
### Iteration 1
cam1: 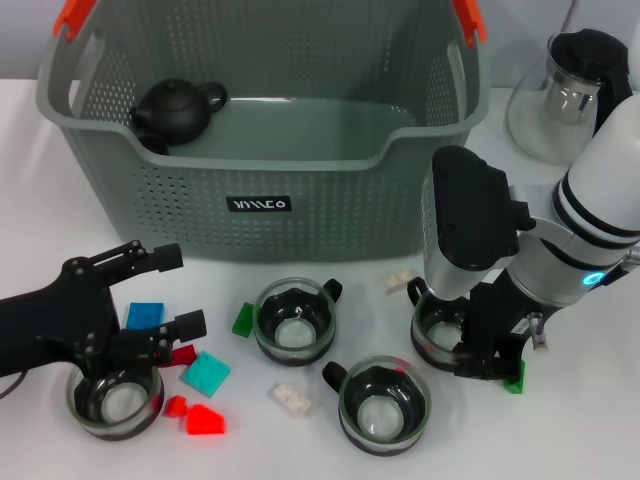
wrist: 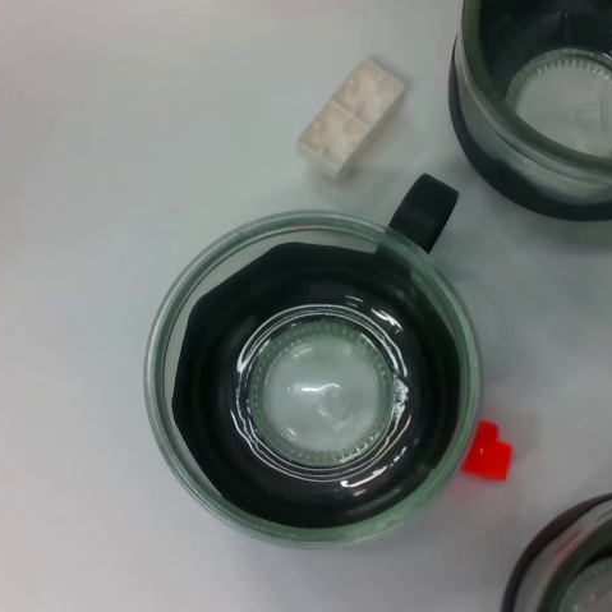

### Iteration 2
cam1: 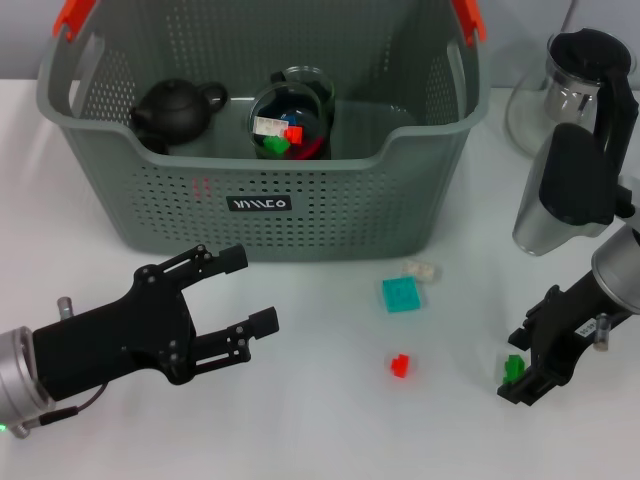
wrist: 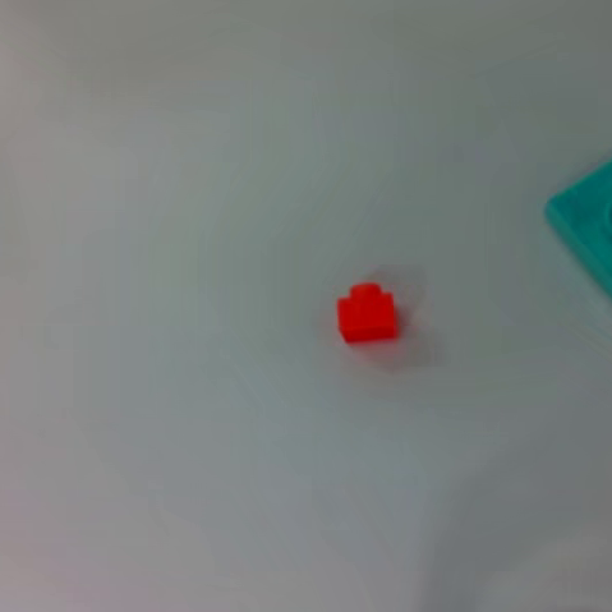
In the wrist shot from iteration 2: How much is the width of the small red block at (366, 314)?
around 1.7 cm
